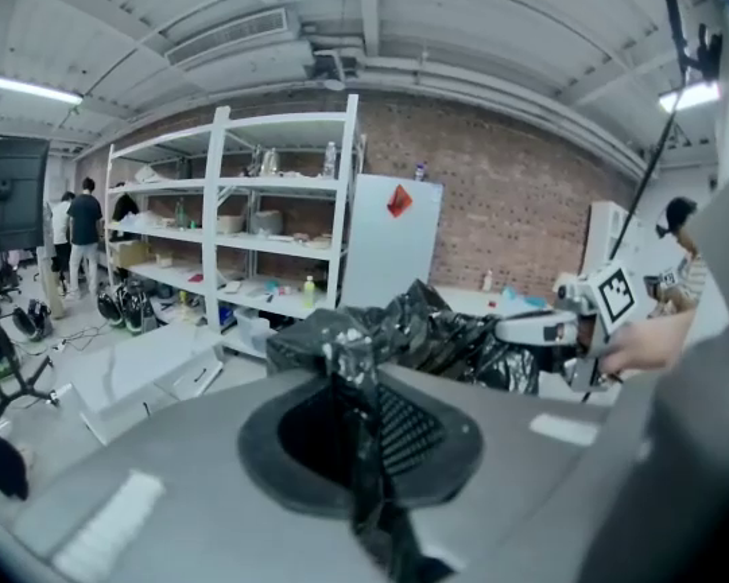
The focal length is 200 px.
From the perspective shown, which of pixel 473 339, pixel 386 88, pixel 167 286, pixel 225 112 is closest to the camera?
pixel 473 339

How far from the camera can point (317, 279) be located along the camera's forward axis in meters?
1.936

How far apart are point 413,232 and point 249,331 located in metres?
1.429

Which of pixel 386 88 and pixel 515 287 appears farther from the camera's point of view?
pixel 515 287

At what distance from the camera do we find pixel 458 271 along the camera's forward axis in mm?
1935

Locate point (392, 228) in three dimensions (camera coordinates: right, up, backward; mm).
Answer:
(177, 388, -1208)

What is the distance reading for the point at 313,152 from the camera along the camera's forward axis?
1650 mm

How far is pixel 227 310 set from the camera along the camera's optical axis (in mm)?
1854

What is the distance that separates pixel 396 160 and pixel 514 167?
124.7 cm

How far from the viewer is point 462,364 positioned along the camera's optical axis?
250 millimetres

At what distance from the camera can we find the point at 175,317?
1.647 meters

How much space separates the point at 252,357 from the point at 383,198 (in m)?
1.735

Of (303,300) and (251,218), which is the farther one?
(251,218)

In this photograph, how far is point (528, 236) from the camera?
5.881 feet

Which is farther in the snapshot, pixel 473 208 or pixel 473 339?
pixel 473 208

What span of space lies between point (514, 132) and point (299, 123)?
6.990 feet

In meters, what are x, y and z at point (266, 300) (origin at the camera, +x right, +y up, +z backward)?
(-0.722, -0.081, -1.420)

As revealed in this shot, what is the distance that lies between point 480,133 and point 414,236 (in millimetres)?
1496

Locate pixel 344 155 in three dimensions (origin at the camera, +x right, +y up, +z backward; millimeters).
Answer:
(-116, 796, -1034)

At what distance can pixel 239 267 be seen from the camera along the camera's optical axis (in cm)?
202.4

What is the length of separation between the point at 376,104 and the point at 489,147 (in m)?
1.211

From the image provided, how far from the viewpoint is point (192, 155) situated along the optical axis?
5.387ft

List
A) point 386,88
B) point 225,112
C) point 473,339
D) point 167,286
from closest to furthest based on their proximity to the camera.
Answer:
1. point 473,339
2. point 225,112
3. point 386,88
4. point 167,286
